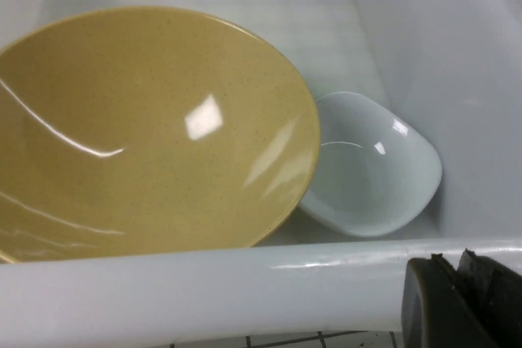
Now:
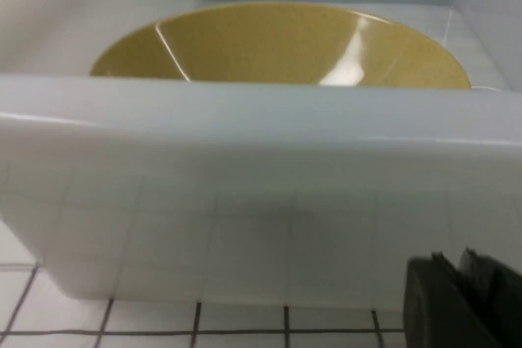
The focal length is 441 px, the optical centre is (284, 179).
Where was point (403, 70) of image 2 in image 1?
[270, 91]
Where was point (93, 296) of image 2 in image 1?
out of view
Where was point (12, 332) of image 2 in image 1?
out of view
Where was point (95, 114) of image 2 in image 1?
out of view
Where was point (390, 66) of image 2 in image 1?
[258, 84]
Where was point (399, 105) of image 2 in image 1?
[216, 275]
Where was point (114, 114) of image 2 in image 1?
out of view
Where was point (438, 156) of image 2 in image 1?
[243, 326]
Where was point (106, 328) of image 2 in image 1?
out of view
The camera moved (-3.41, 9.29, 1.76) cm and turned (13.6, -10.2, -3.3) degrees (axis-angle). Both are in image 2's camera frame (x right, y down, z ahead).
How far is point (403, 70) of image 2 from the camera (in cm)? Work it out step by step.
Same point in image 1: (270, 91)
Lens distortion: small
Corrected for the turn = (270, 91) rotated by (-13.6, 10.2, 3.3) degrees = (351, 198)
Disparity in y = 198 - 70 = 128 px
Pixels from centre = 198 - 179 = 19 px
Depth = (focal length · move down - pixels from centre · move ahead) / disparity = (441 · 9.29 - 19 · 1.76) / 128 = (4096.89 - 33.44) / 128 = 4063.45 / 128 = 31.7 cm
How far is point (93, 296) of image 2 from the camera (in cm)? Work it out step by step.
Same point in image 1: out of view, so can't triangulate
Depth by eye ≈ 23.6 cm
